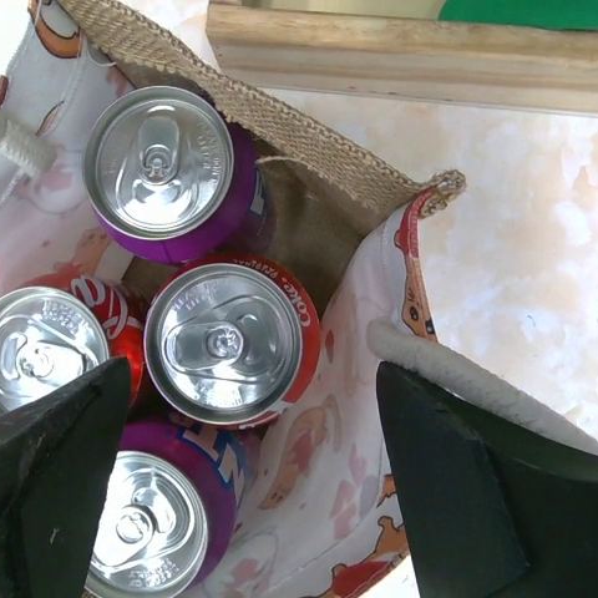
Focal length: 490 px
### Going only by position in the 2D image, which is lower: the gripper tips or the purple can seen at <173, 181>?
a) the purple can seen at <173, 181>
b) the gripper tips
b

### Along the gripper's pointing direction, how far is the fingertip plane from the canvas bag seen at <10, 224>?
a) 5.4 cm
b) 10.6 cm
a

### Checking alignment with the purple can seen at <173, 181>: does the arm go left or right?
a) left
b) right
a

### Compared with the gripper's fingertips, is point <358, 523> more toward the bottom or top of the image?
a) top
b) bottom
b

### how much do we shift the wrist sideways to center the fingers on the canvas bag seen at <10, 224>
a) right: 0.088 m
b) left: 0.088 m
b

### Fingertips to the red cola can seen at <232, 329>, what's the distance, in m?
0.020 m.

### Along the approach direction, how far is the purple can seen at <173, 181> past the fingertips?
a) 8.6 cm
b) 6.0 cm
b

